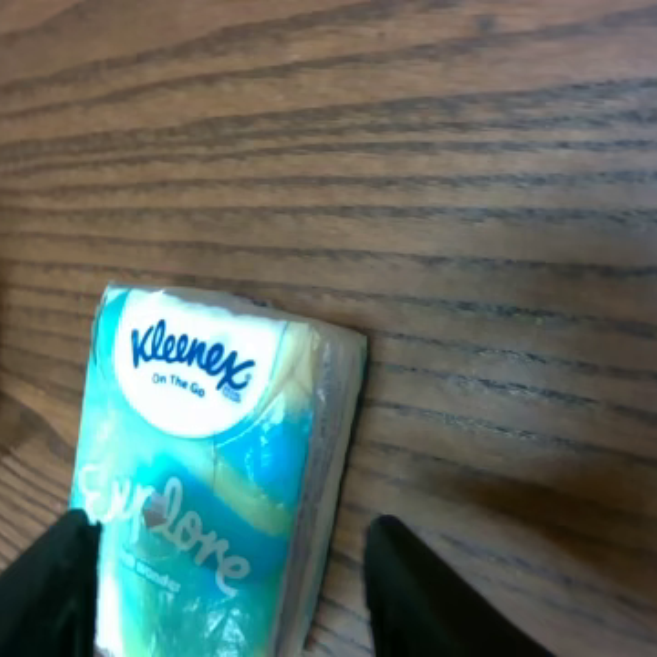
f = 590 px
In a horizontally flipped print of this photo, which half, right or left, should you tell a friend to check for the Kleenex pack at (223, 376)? Right.
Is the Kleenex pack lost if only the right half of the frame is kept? Yes.
